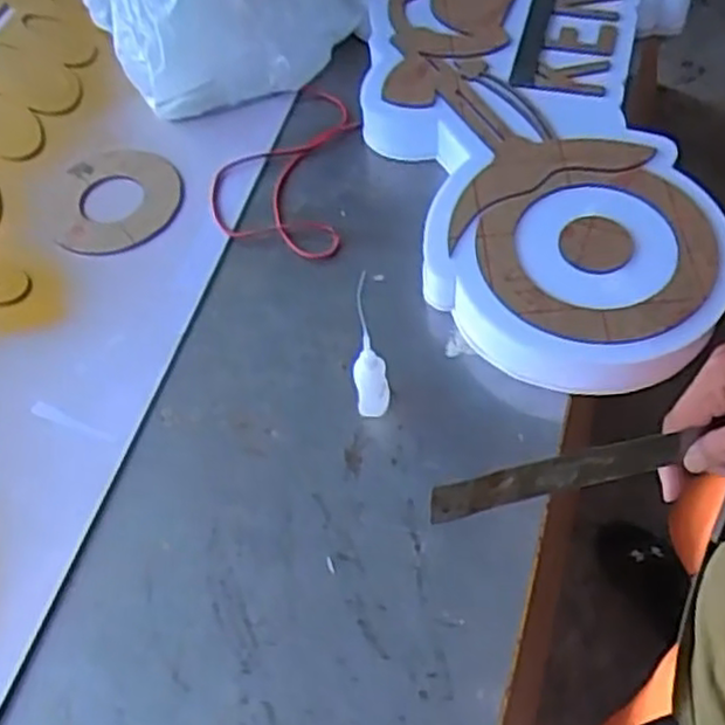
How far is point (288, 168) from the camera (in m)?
0.960
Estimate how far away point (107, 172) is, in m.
0.950
